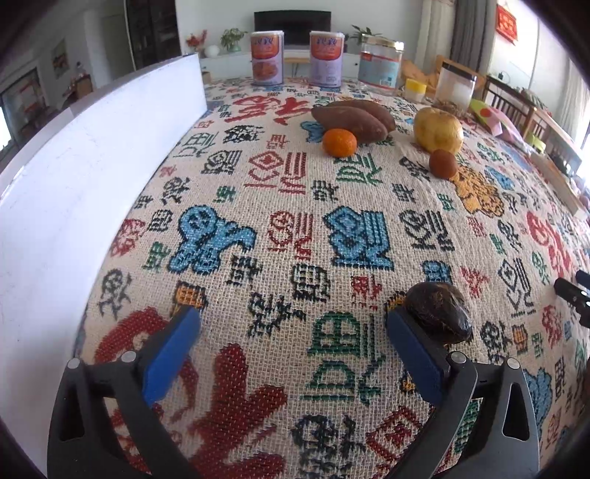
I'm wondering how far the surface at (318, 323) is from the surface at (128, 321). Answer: Just about 11.1 cm.
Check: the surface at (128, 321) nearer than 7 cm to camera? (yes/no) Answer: no
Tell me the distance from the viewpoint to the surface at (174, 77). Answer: 18.0 cm or so.
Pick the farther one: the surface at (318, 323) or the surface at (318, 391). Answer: Farther: the surface at (318, 323)
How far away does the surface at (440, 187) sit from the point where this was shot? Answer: It's 18.0 cm away.
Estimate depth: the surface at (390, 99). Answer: The surface at (390, 99) sits about 34.3 cm away.
